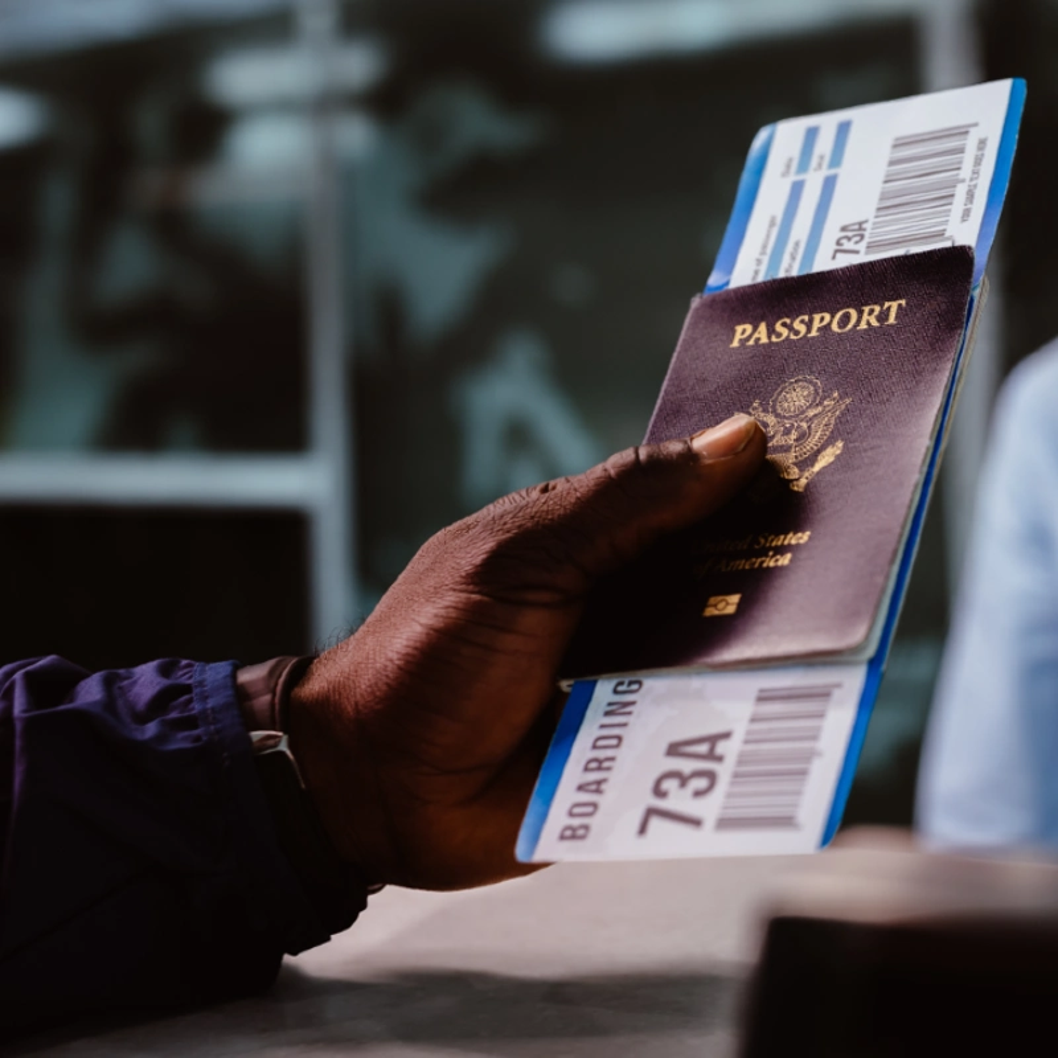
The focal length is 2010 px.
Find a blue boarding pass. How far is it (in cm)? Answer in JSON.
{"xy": [782, 714], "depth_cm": 55.5}
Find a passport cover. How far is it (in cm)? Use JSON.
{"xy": [815, 476], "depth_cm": 60.7}
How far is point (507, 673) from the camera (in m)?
0.634
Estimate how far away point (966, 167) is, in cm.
65.8
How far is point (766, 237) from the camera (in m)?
0.685
